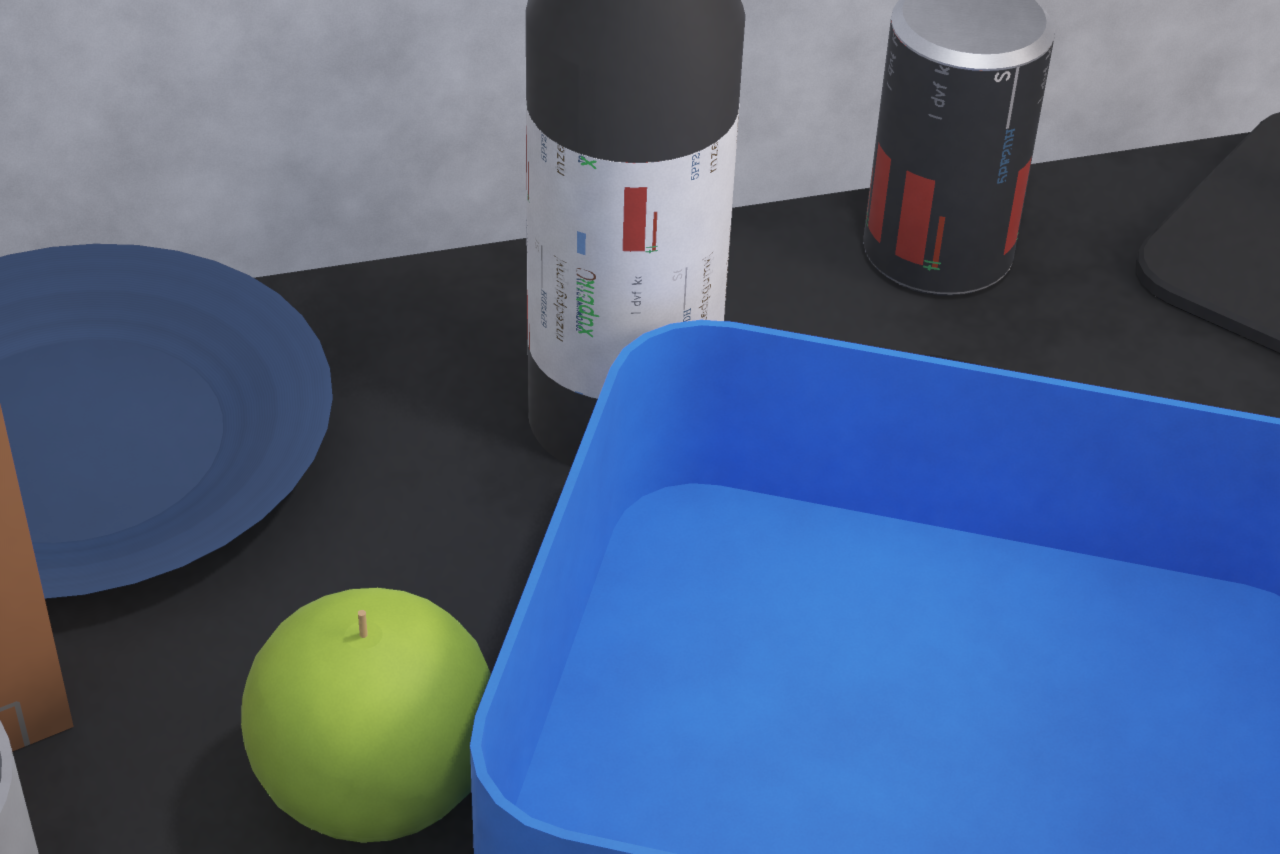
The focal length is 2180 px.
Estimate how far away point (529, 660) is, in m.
0.703
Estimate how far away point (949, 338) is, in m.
0.917
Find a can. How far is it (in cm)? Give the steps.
Location: (955, 140)
Opposite edges: (876, 134), (1032, 153)
Span in pixels = √((1032 − 876)² + (153 − 134)²) = 157 px
Physical span ≈ 6.4 cm
Distance = focal length × physical span / span in pixels = 2180 × 6.4 / 157 = 88.9 cm
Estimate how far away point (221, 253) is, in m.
1.193
